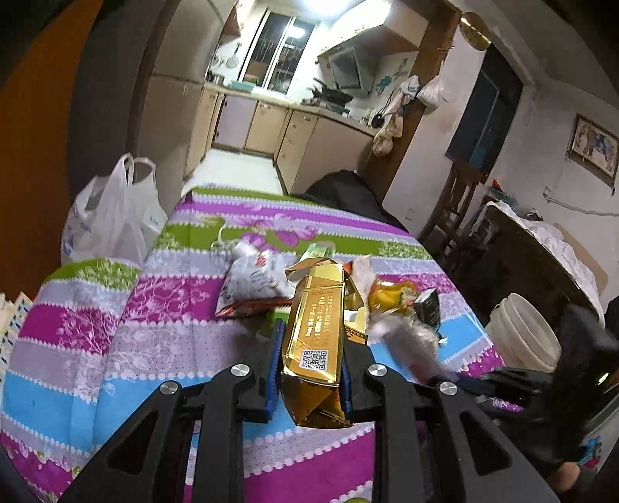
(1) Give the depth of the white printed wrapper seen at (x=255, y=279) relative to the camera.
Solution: 20.7 centimetres
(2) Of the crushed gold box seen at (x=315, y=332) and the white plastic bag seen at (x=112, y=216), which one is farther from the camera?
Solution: The white plastic bag
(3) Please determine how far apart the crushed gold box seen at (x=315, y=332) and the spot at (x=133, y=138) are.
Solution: 76.4 centimetres
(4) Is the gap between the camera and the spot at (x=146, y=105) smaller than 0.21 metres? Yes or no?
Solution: No
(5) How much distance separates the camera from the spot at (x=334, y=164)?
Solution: 163.8 centimetres
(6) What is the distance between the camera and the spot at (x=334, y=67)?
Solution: 203.0 centimetres
